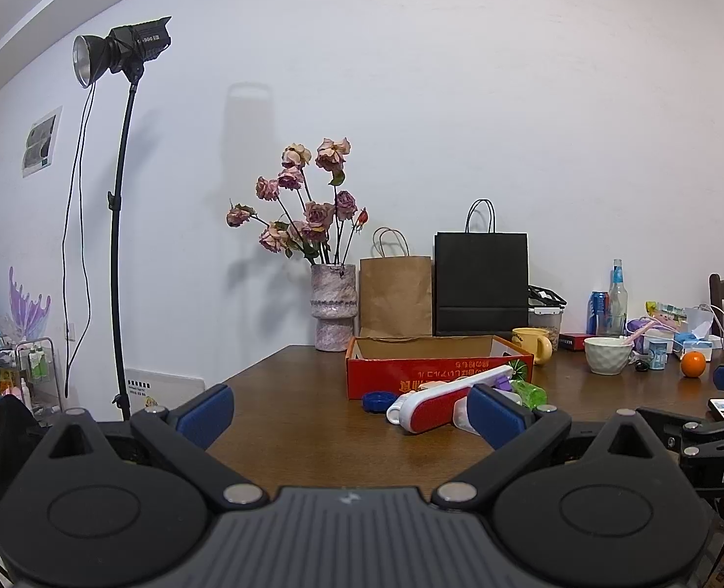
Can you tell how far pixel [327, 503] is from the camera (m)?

Approx. 0.056 m.

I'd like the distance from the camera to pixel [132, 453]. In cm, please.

Approx. 7.7 cm.

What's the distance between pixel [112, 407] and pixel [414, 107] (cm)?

Approx. 169.1 cm.

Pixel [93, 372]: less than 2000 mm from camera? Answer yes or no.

Yes.

